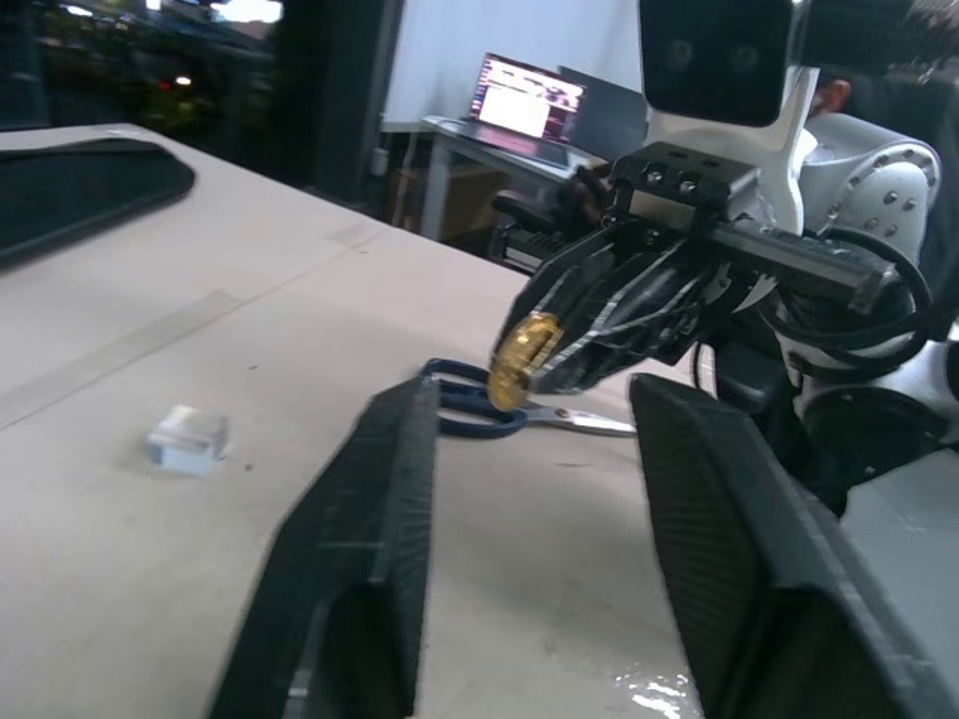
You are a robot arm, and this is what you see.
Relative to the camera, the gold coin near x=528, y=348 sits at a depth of 12.1 centimeters.
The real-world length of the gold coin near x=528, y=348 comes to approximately 2.3 centimeters.
